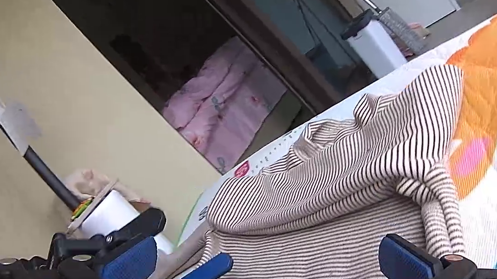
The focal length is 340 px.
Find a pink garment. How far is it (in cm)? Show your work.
Location: (223, 124)
Edge pixels: (197, 75), (256, 131)
Size in pixels = √((256 − 197)² + (131 − 75)²) = 81 px
True size ≈ 50.5 cm
Distance from the camera = focal length × true size / size in pixels = 340 × 50.5 / 81 = 212.0 cm
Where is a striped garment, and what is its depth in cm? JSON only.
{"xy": [302, 227], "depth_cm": 30.3}
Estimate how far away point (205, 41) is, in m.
2.16
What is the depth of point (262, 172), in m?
0.46
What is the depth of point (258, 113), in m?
2.20
